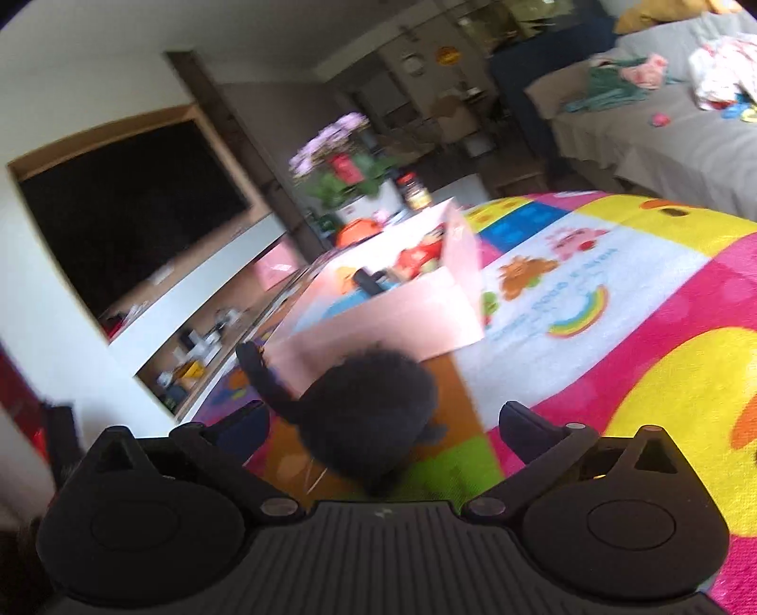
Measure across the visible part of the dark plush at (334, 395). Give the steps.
Physical size ≈ 7.3 cm
Edges: (298, 428), (387, 350)
Size in the image = sqrt((387 - 298)^2 + (428 - 350)^2) = 118 px
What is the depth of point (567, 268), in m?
0.258
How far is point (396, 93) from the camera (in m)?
5.213
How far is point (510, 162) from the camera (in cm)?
300.2
